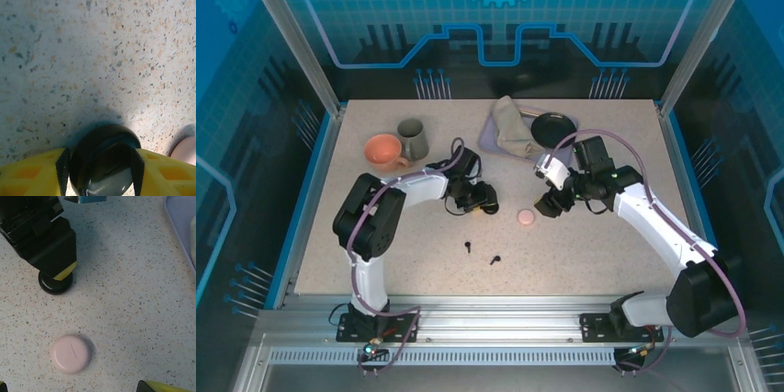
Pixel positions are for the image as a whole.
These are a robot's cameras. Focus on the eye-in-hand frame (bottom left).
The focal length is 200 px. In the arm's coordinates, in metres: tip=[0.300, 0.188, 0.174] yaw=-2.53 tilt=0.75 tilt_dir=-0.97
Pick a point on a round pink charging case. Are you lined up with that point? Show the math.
Round pink charging case: at (70, 353)
Where the gripper would land, going straight down: (70, 381)
Error right in the image ≈ 0.000 m
Error up in the image ≈ 0.034 m
Image right, in the arm's axes = (cos(yaw), sin(yaw)) = (cos(-2.53), sin(-2.53)) = (-0.819, -0.574)
Image up, in the arm's axes = (-sin(yaw), cos(yaw)) = (0.574, -0.819)
Move = error right · image right + error up · image up = 0.000 · (-0.819, -0.574) + 0.034 · (0.574, -0.819) = (0.020, -0.028) m
Goal = tip + move = (0.300, 0.188) + (0.020, -0.028) = (0.320, 0.160) m
Distance to move = √(0.020² + (-0.028)²) = 0.034 m
Lined up (within 0.02 m)? 0.034 ≥ 0.02, so no
